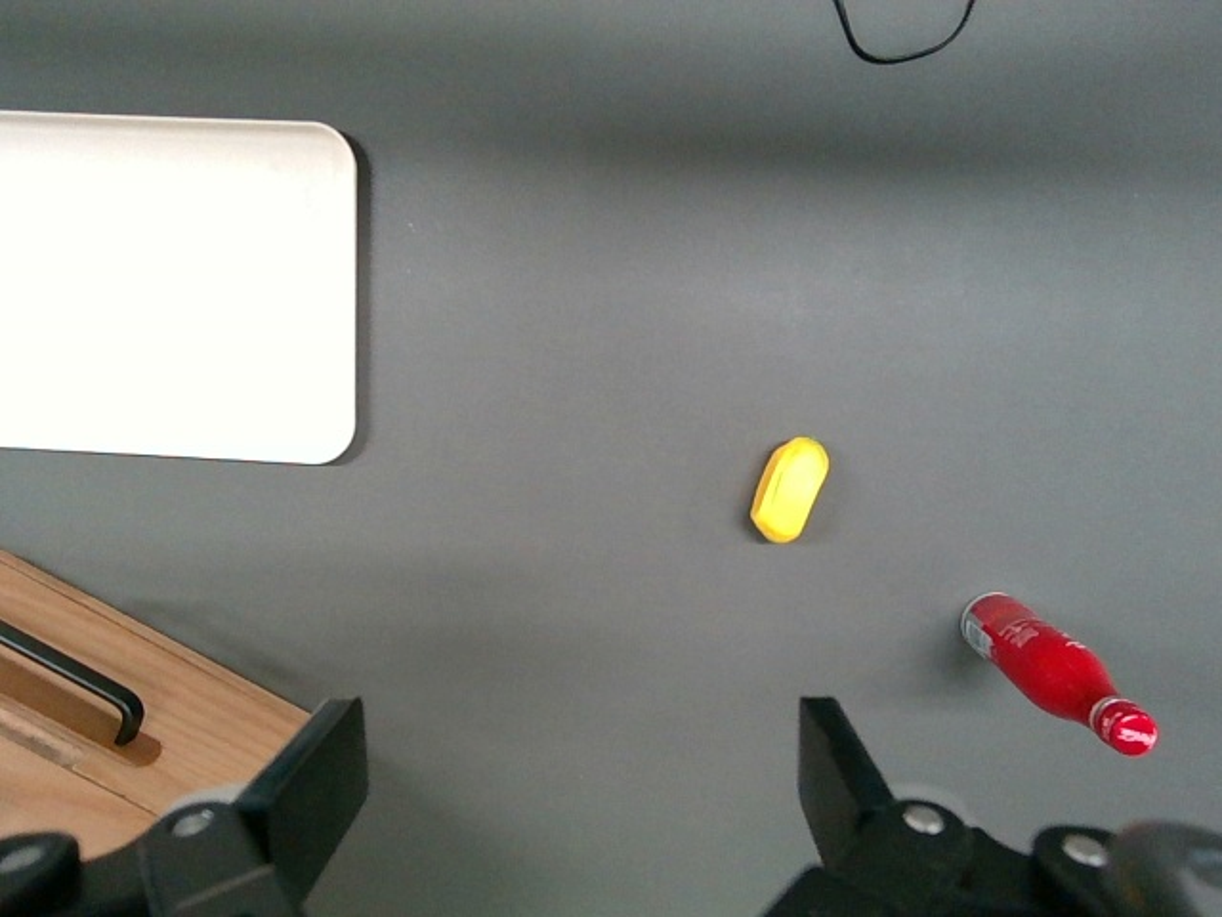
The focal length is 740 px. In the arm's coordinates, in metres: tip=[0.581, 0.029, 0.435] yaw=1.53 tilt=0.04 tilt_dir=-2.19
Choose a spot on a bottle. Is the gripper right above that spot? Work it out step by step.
Bottle: at (1054, 675)
Spot straight below the gripper: (629, 468)
Gap right in the image ~ 0.277 m
Gap up in the image ~ -0.124 m
Image right, in the arm's axes = (cos(yaw), sin(yaw)) = (cos(1.53), sin(1.53)) = (0.041, 0.999)
Image up, in the arm's axes = (-sin(yaw), cos(yaw)) = (-0.999, 0.041)
Move = gap right * image right + gap up * image up = 0.277 * (0.041, 0.999) + (-0.124) * (-0.999, 0.041) = (0.135, 0.272) m
Target = tip + move = (0.581, 0.029) + (0.135, 0.272) = (0.716, 0.301) m
Distance to move = sqrt(0.135**2 + 0.272**2) = 0.304 m
Lined up (within 0.02 m)? 0.304 >= 0.02, so no
